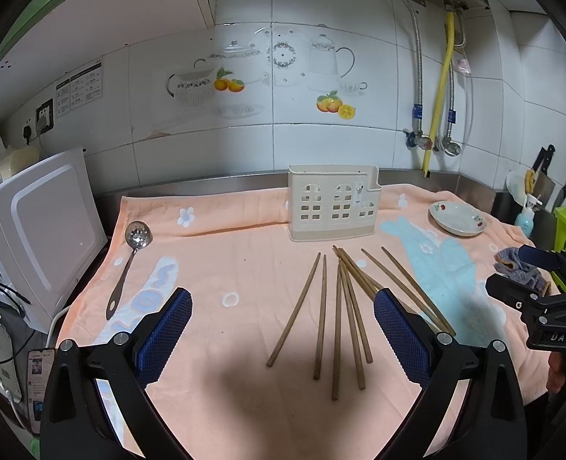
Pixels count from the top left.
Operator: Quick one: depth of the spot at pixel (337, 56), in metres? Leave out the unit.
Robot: 0.393
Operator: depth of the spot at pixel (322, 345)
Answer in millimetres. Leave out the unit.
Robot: 245
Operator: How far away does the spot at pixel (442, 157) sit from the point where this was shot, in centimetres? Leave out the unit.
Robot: 56.5
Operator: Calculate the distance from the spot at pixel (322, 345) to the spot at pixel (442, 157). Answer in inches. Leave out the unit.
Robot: 26.4
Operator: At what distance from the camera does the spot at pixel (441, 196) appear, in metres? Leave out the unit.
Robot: 0.560
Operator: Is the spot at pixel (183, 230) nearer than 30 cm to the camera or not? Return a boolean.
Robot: False
